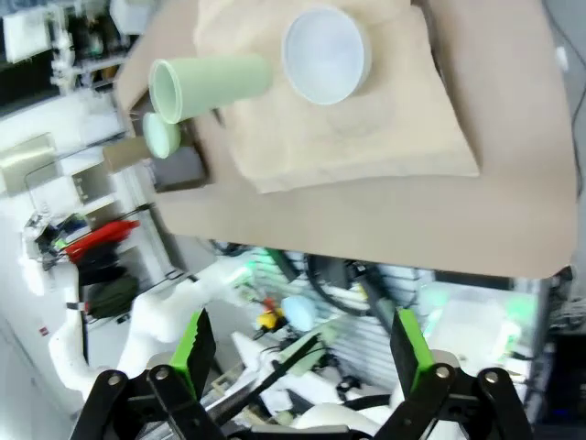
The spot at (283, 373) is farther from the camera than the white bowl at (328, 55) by 383 millimetres.
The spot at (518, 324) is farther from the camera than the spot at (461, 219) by 113 millimetres.
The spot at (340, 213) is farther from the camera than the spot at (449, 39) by 224 millimetres.
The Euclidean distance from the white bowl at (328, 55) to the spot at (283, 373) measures 684 millimetres.
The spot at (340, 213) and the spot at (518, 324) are 373 millimetres apart.
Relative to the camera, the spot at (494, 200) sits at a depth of 317 millimetres.
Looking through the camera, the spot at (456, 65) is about 284 millimetres away.
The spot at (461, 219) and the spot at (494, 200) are 51 millimetres apart.
